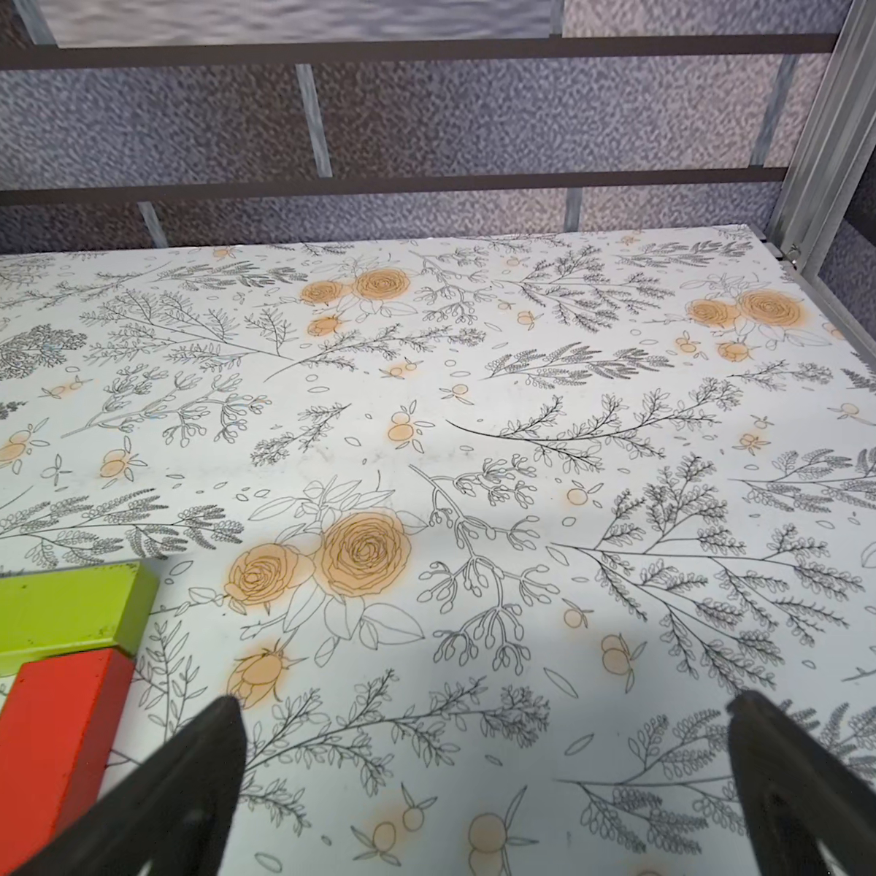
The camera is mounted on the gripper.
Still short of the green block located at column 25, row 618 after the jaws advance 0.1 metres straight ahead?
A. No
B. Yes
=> A
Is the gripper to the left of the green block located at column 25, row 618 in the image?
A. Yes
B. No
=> B
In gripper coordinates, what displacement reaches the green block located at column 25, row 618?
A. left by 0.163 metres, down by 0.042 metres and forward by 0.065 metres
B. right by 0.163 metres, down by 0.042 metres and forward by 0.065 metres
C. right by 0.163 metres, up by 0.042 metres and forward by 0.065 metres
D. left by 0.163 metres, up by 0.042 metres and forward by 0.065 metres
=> A
